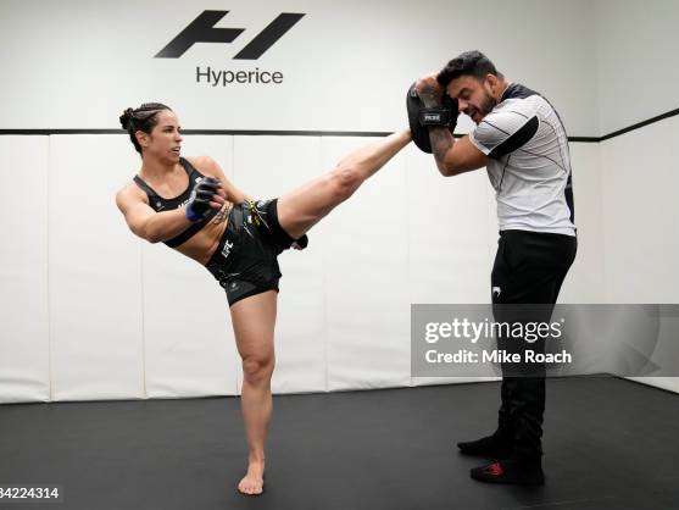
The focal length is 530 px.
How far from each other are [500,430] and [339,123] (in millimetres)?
2314

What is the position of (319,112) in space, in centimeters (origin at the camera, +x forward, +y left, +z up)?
(372, 14, 100)

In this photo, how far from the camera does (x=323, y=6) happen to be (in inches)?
147

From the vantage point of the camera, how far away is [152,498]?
2037mm

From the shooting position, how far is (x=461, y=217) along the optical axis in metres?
3.80

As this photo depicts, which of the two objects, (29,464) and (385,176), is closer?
(29,464)

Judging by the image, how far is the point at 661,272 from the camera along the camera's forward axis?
3.46 m

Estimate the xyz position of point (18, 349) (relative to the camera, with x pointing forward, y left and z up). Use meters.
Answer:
(3.50, 2.11, -0.62)

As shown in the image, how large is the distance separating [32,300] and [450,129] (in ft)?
9.78

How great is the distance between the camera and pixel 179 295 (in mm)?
3560

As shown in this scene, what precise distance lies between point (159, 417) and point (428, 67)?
2961 millimetres

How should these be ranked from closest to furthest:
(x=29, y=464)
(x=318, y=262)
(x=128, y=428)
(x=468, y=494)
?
1. (x=468, y=494)
2. (x=29, y=464)
3. (x=128, y=428)
4. (x=318, y=262)

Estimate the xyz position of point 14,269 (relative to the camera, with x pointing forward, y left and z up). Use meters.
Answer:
(3.51, 2.15, -0.09)

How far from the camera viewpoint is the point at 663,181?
11.2ft

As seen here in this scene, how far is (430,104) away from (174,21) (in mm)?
2434

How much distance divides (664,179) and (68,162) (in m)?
3.90

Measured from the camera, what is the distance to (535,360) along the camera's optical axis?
6.53ft

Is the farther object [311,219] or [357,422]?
[357,422]

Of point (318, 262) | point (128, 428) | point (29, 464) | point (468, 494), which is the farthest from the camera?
point (318, 262)

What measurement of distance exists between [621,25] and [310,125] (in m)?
2.34

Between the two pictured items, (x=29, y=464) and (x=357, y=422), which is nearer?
(x=29, y=464)

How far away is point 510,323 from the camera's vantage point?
1993 mm

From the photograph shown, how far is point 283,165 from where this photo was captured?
364cm
